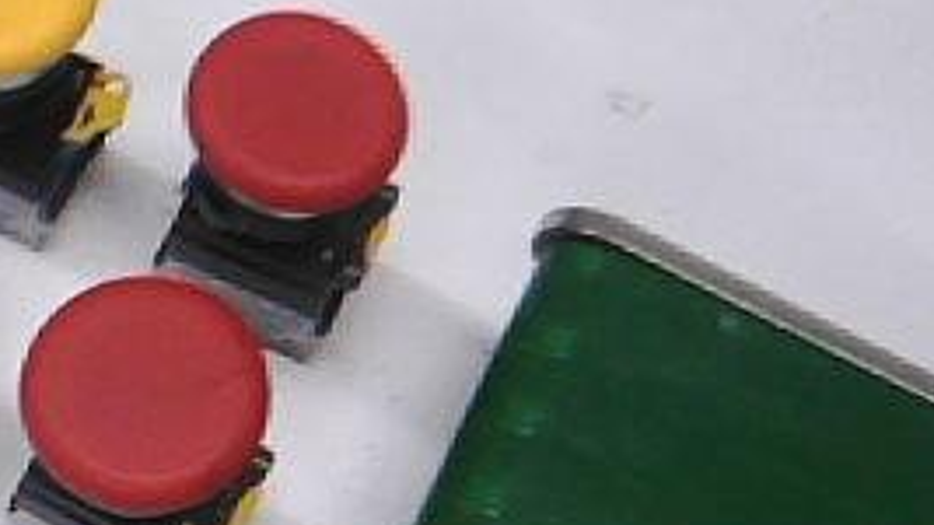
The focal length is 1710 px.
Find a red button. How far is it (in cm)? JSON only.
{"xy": [148, 372], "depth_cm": 26.1}
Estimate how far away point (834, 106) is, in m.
0.396
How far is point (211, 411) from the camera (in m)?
0.261
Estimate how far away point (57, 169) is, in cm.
32.6
